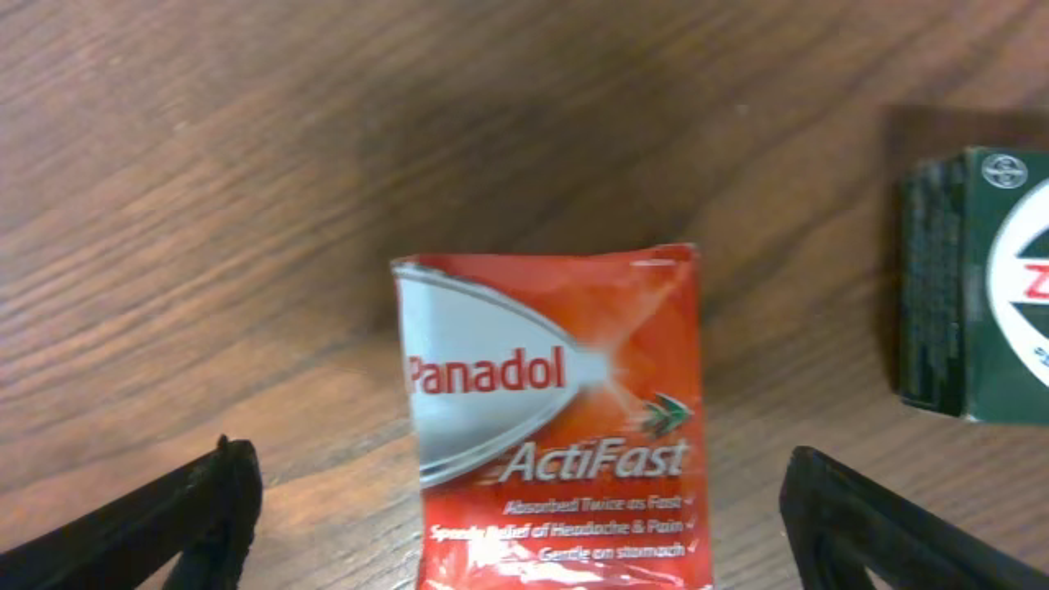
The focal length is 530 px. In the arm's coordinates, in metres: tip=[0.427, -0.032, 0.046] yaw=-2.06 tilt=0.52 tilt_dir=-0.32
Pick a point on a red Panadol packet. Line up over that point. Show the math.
Red Panadol packet: at (551, 338)
Going straight down, the gripper lands at: (527, 463)
Error right in the image ≈ 0.005 m
Error up in the image ≈ 0.027 m
Image right, in the arm's axes = (cos(yaw), sin(yaw)) = (cos(-2.06), sin(-2.06)) = (-0.470, -0.883)
Image up, in the arm's axes = (-sin(yaw), cos(yaw)) = (0.883, -0.470)
Move = error right × image right + error up × image up = 0.005 × (-0.470, -0.883) + 0.027 × (0.883, -0.470) = (0.021, -0.017) m
New position = tip + move = (0.427, -0.032) + (0.021, -0.017) = (0.448, -0.049) m
Distance to move = √(0.021² + (-0.017)²) = 0.027 m
Already lined up (within 0.02 m)? 0.027 ≥ 0.02, so no
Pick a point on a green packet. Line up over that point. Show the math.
Green packet: at (974, 312)
Going straight down, the gripper lands at: (527, 463)
Error right in the image ≈ 0.098 m
Error up in the image ≈ 0.033 m
Image right, in the arm's axes = (cos(yaw), sin(yaw)) = (cos(-2.06), sin(-2.06)) = (-0.470, -0.883)
Image up, in the arm's axes = (-sin(yaw), cos(yaw)) = (0.883, -0.470)
Move = error right × image right + error up × image up = 0.098 × (-0.470, -0.883) + 0.033 × (0.883, -0.470) = (-0.017, -0.102) m
New position = tip + move = (0.427, -0.032) + (-0.017, -0.102) = (0.410, -0.134) m
Distance to move = √((-0.017)² + (-0.102)²) = 0.103 m
Already lined up (within 0.02 m)? 0.103 ≥ 0.02, so no
